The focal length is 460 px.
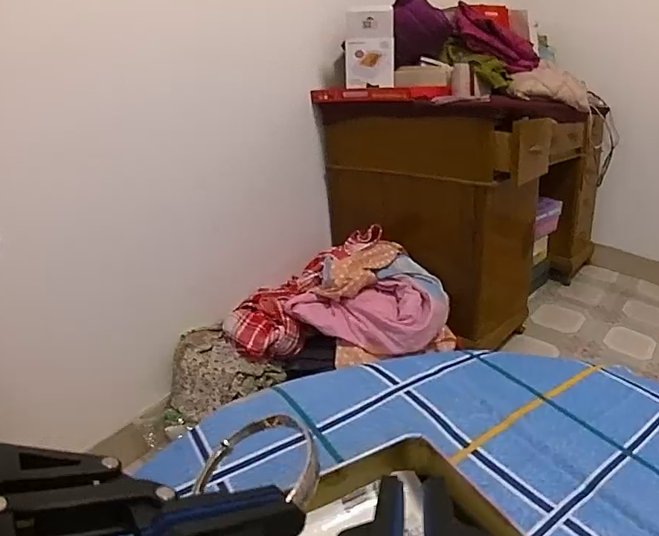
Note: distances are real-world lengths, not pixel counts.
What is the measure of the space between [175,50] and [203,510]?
1.122 m

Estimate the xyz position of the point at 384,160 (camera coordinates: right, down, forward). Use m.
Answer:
(0.144, -0.308, 1.266)

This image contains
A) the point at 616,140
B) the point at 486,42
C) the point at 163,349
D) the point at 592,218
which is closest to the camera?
the point at 163,349

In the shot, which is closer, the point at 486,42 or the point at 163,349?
the point at 163,349

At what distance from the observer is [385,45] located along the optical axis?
119.6 centimetres

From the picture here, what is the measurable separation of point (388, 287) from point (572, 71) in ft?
4.773

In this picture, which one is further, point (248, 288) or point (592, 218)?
point (592, 218)

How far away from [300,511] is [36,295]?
1005 millimetres

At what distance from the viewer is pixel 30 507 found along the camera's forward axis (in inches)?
4.10

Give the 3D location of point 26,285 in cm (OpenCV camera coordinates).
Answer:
(-69.3, -0.7, 87.5)

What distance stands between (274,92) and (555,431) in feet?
3.874

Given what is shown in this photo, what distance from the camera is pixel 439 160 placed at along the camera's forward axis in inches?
44.73

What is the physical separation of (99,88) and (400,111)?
75.5cm

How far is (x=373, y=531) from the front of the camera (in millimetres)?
82

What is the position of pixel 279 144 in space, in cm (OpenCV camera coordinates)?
(-15.2, -36.3, 129.2)

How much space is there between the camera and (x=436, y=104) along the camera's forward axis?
1059 mm

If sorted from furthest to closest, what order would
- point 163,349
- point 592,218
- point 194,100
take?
point 592,218, point 163,349, point 194,100

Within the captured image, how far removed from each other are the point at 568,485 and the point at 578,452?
1.22 inches

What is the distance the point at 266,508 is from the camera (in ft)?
0.466

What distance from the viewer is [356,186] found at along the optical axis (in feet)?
4.499

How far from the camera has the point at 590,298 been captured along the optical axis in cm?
166.6

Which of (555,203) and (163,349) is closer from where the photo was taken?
(163,349)

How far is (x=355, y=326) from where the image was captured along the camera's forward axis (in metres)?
1.148
